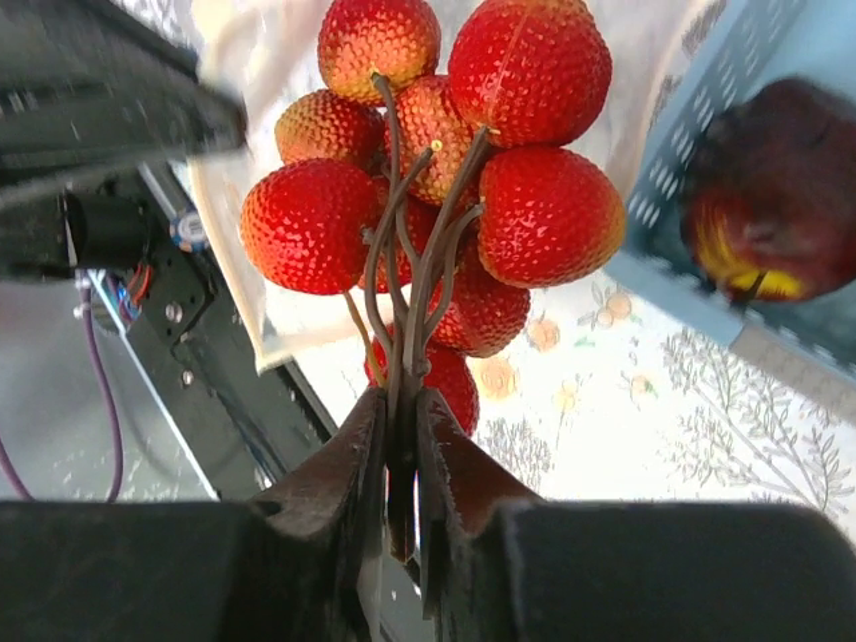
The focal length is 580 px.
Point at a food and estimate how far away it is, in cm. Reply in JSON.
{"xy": [795, 190], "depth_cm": 20.3}
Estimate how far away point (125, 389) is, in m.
0.52
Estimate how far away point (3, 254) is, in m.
0.37
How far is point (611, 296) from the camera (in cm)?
30.7
